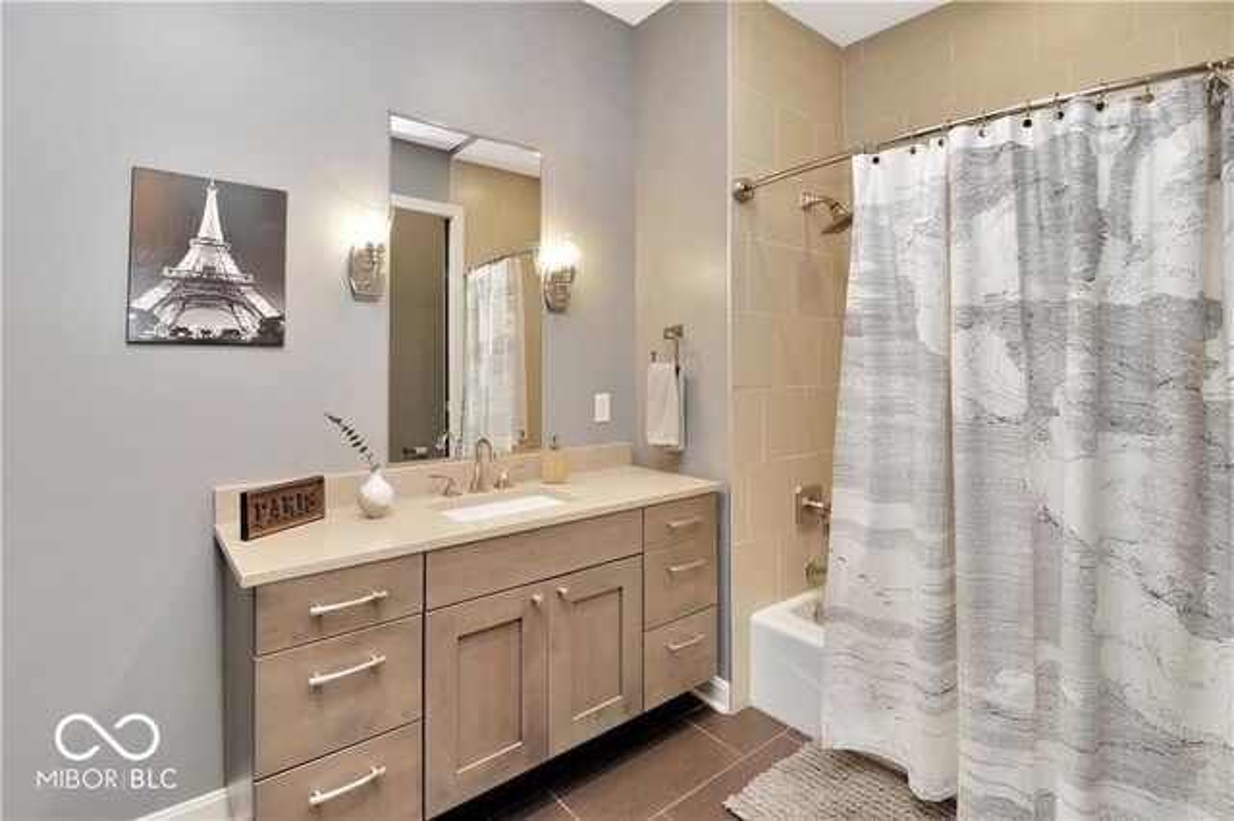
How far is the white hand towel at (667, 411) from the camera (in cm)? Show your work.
Opposite edges: (663, 361), (666, 449)
Physical size: about 34.9 cm
Apparent size = sqrt((666 - 663)^2 + (449 - 361)^2) = 88 px
Focal length: about 590 px
Depth = focal length * physical size / apparent size = 590 * 34.9 / 88 = 234.0 cm
